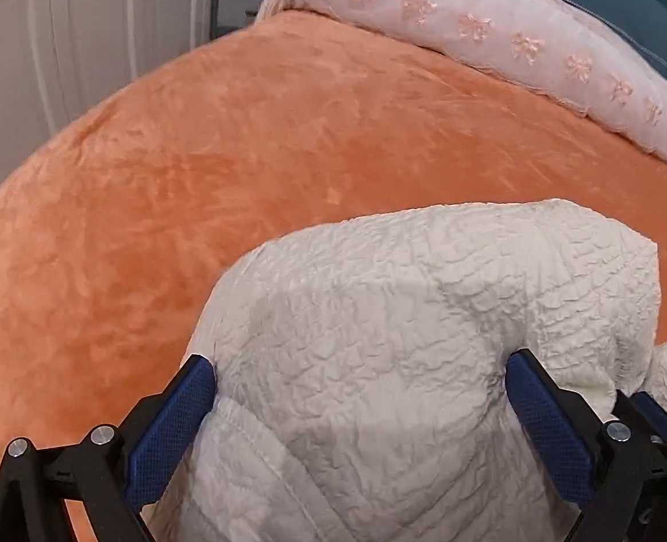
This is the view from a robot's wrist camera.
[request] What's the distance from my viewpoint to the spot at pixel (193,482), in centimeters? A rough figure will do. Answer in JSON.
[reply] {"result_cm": 9}
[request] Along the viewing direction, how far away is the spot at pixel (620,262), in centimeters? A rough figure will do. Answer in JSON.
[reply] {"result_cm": 12}
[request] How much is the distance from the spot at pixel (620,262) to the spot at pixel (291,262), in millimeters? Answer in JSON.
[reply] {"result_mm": 142}
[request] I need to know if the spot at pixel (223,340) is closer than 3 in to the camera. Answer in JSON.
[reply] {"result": false}
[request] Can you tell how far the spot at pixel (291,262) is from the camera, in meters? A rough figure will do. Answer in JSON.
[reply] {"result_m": 0.14}
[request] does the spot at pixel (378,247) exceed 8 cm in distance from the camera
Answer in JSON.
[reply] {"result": true}
